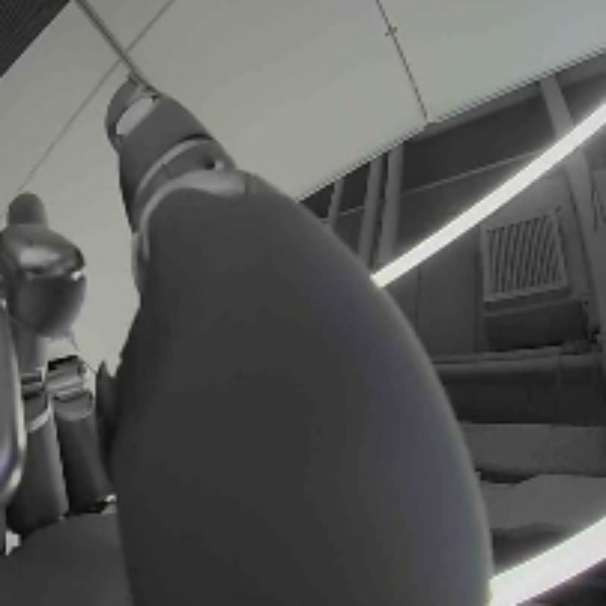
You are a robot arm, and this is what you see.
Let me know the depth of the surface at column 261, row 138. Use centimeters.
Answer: 178.3 cm
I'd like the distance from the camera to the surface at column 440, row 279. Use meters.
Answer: 3.284 m
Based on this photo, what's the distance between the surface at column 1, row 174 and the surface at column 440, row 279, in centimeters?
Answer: 305.8 cm
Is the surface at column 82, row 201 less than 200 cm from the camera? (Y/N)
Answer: Y
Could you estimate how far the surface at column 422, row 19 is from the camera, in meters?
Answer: 1.539 m
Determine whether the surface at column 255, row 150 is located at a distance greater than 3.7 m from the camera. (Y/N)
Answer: N
